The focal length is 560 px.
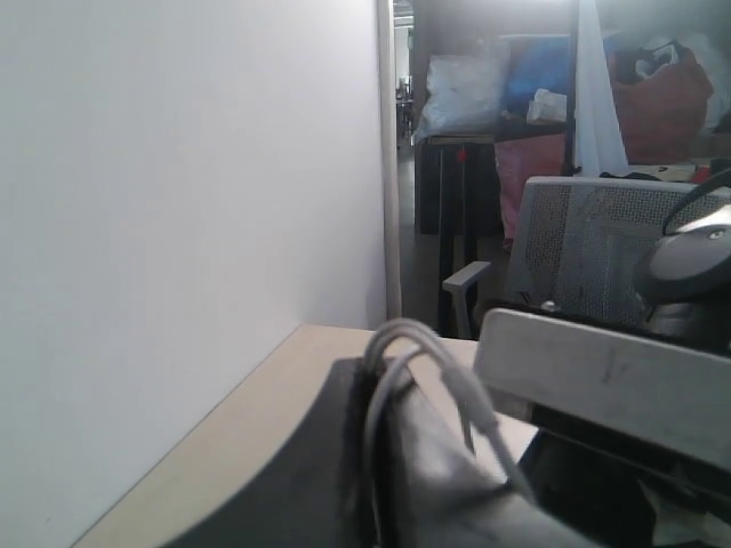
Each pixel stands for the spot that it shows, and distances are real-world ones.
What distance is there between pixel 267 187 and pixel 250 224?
0.221ft

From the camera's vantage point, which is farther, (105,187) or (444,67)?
(444,67)

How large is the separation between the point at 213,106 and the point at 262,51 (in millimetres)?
143

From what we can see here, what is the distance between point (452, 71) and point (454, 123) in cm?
30.6

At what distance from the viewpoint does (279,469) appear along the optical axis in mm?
75

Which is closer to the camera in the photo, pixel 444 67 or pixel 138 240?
pixel 138 240

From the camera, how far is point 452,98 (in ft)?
11.050

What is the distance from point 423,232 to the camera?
351.6 cm

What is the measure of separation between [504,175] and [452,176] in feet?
3.042

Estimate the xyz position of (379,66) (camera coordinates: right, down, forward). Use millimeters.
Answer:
(35, -402, 1245)

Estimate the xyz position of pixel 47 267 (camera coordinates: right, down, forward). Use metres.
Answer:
(-0.268, 0.016, 0.480)

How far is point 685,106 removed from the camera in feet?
8.879

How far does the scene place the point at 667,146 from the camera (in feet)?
9.081

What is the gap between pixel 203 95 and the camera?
65.5cm

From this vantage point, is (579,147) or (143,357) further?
(579,147)

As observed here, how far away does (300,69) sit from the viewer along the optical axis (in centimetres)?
88.3

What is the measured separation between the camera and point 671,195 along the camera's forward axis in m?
1.261
